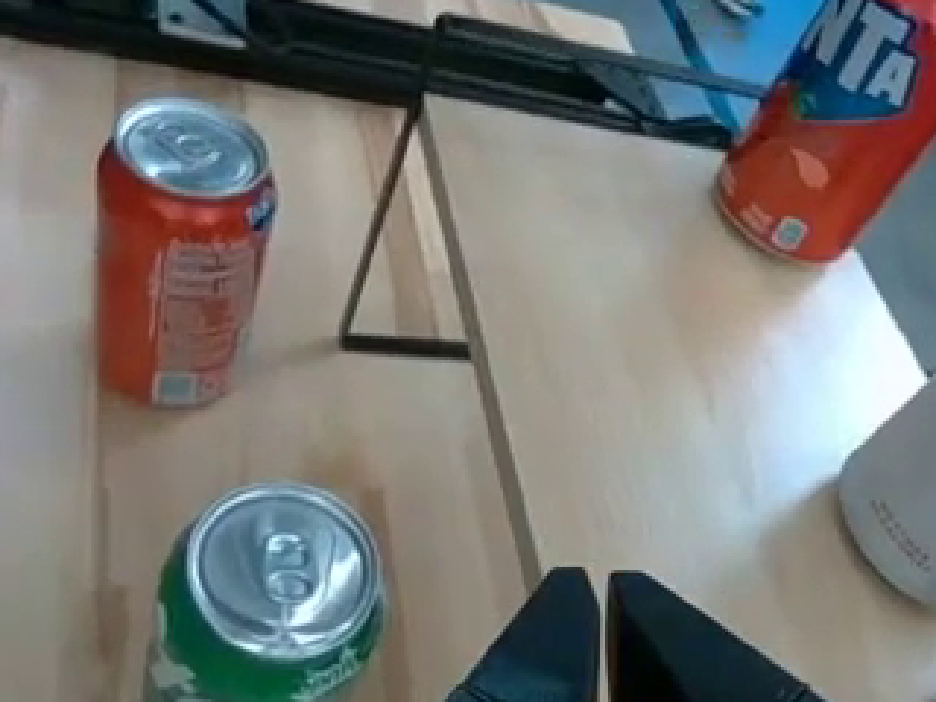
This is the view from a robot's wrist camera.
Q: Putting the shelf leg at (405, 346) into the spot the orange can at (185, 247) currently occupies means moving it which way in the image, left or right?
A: Left
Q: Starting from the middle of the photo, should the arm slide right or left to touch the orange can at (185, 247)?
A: Left
